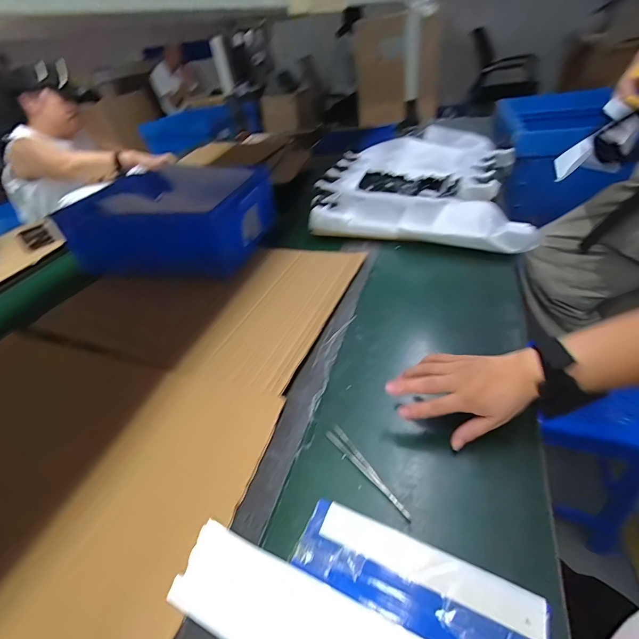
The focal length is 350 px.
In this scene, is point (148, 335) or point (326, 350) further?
point (148, 335)

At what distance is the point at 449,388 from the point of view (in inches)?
15.26

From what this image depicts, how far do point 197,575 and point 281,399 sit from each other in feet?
0.650

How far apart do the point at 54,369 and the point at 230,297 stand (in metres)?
0.391

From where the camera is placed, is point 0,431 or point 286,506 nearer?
point 286,506

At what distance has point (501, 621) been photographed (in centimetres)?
27.6

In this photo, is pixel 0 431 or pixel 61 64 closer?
pixel 0 431

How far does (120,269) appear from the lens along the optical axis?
0.792 metres

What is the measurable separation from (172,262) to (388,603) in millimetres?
731

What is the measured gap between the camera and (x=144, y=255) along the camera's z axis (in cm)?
78.2

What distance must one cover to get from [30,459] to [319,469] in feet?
1.967

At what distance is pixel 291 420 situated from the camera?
1.458 feet

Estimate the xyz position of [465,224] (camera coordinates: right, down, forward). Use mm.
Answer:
(283, -184, 671)

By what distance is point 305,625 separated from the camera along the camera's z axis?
0.936 feet

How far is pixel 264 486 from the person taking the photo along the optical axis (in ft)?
1.254

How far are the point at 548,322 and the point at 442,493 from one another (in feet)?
2.681

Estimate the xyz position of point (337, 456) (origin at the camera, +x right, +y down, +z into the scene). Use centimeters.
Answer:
(2.1, 15.8, 39.9)

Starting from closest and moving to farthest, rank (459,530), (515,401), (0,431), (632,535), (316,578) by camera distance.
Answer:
(316,578)
(459,530)
(515,401)
(0,431)
(632,535)

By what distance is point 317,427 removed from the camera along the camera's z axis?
43.0cm

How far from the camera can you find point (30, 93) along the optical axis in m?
1.257

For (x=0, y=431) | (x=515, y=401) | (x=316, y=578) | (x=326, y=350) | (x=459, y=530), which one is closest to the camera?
(x=316, y=578)

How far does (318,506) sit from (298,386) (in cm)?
16.4

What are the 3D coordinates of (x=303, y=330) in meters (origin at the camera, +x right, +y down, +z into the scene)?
(-0.027, 0.018, 0.570)
